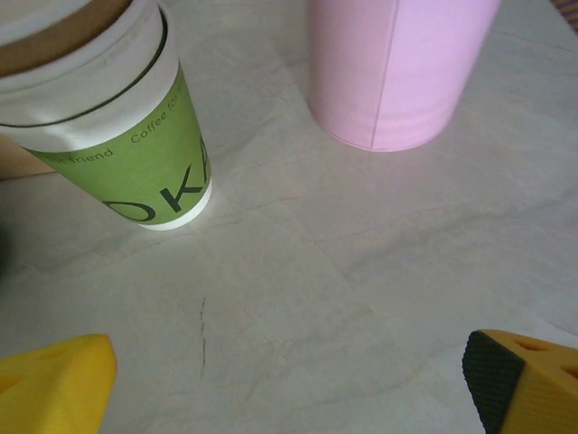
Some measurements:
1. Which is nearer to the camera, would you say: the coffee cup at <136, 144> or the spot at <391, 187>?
coffee cup at <136, 144>
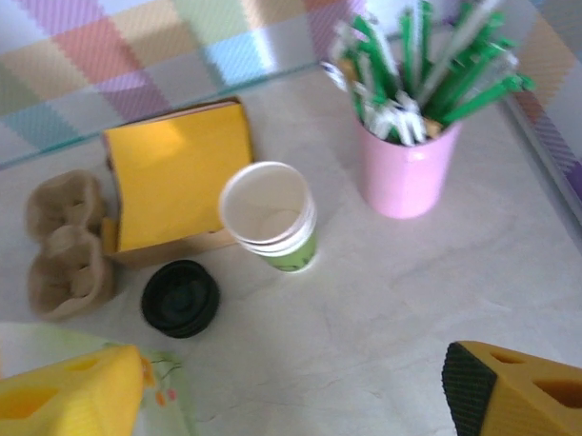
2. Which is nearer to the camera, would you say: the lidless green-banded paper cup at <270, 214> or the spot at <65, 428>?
spot at <65, 428>
